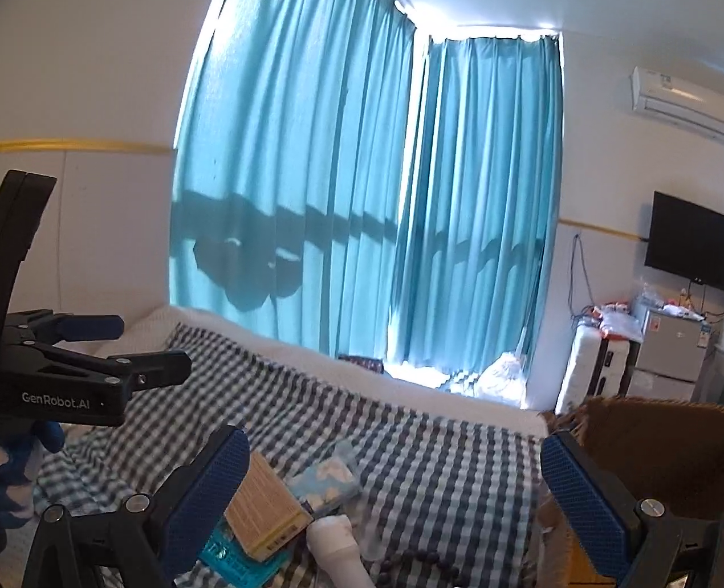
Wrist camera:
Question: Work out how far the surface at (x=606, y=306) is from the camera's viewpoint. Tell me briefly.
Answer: 1.54 meters, roughly.

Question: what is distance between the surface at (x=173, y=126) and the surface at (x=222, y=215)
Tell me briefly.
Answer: 0.37 meters or so.

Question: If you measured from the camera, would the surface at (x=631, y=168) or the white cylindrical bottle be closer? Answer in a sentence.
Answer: That's the white cylindrical bottle.

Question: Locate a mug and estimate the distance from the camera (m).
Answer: No mug in view, so I can't say.

